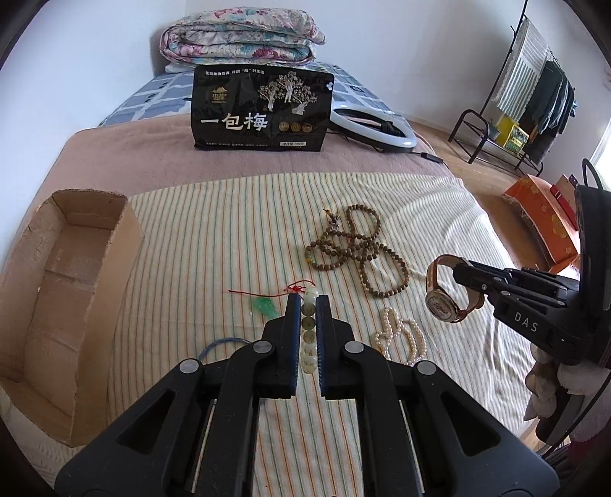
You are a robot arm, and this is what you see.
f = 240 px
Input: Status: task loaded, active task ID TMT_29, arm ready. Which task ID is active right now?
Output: The active task ID is TMT_29.
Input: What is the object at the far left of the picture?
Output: It is an open, empty cardboard box.
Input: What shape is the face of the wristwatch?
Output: Round
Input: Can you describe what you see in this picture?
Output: A gripper reaches over a bed with a striped cover, where beaded strings, a cardboard box and a black package lie, while another gripper on the right holds up a watch.
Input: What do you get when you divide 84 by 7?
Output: 84 divided by 7 is 12.
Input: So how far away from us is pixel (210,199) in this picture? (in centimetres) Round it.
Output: 29
